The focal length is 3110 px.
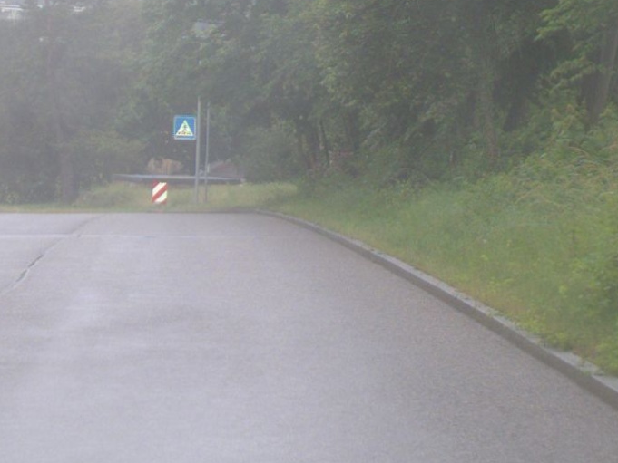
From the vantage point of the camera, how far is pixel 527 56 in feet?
165

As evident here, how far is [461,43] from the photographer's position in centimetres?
4869

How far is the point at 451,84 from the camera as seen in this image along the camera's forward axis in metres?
49.0

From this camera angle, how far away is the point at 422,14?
48.6 m

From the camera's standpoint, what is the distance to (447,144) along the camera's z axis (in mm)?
59093

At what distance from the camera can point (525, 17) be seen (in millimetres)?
55153
